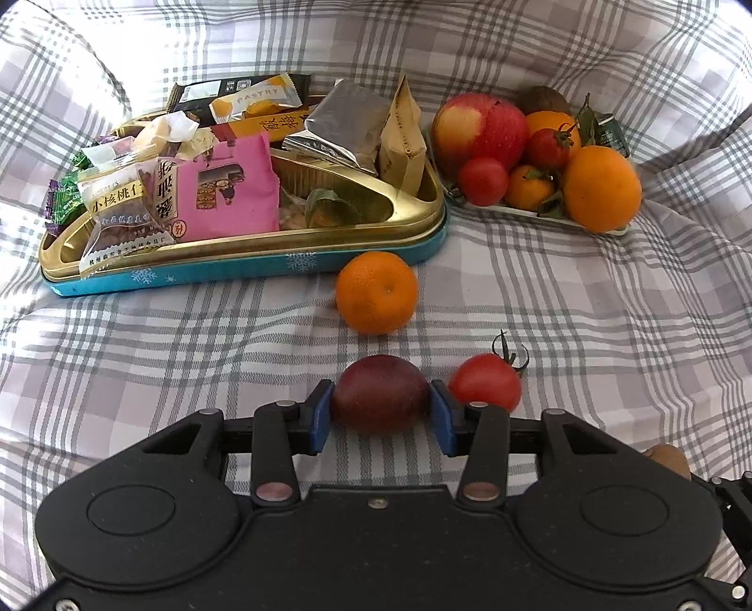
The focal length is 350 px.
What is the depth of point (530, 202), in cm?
23.6
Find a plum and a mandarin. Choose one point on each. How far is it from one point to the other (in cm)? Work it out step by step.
Plum: at (381, 393), depth ≈ 12.6 cm
Mandarin: at (376, 292), depth ≈ 16.6 cm
Offset across the image ≈ 3.9 cm
Depth offset = 16.6 − 12.6 = 4.0 cm
Distance = √(offset across the image² + depth offset²) = √(3.9² + 4.0²) = 5.6 cm
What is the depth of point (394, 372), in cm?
13.2
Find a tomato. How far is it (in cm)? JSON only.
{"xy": [485, 382], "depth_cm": 14.7}
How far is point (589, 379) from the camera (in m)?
0.178
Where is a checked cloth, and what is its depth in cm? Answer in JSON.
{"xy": [188, 353], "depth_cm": 16.8}
